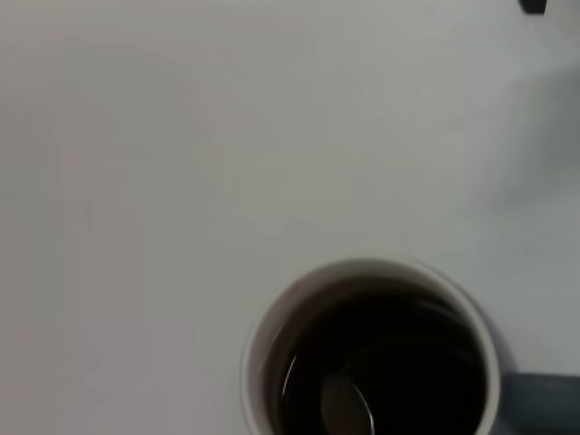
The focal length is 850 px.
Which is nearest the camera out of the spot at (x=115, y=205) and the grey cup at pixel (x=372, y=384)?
the grey cup at pixel (x=372, y=384)

